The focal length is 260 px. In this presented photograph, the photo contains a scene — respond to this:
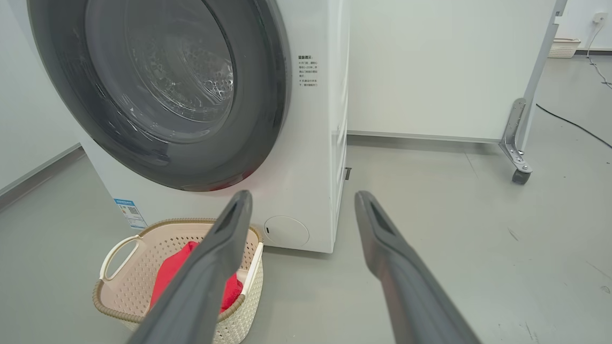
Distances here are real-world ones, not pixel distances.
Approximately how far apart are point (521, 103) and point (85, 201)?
1.492 meters

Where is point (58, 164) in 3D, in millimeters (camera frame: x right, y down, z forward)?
(-1096, -34, 1082)

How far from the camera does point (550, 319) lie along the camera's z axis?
494mm

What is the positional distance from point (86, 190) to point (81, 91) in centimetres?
64.1

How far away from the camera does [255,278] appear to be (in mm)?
457

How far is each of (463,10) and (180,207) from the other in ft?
3.058

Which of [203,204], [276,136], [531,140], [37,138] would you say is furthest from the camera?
[531,140]

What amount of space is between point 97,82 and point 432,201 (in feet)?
2.853

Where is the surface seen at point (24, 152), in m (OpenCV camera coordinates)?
(-1.009, -0.070, 0.857)

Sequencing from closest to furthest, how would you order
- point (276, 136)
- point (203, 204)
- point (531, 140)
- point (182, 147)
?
point (276, 136), point (182, 147), point (203, 204), point (531, 140)

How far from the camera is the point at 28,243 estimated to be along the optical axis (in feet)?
2.298

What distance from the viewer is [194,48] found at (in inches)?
16.99

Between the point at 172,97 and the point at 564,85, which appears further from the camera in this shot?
the point at 564,85

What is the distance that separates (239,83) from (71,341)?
0.599 meters

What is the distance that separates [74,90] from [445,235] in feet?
2.848

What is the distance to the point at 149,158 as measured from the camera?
0.498 metres

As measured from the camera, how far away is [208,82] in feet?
1.507

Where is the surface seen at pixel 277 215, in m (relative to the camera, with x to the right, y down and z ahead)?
(-0.061, 0.094, 0.563)

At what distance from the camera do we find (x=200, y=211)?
601 mm

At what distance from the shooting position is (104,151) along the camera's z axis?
0.555 m

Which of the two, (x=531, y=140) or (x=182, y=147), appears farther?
(x=531, y=140)

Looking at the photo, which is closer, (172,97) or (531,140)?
(172,97)

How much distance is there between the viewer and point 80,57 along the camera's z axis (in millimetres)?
438
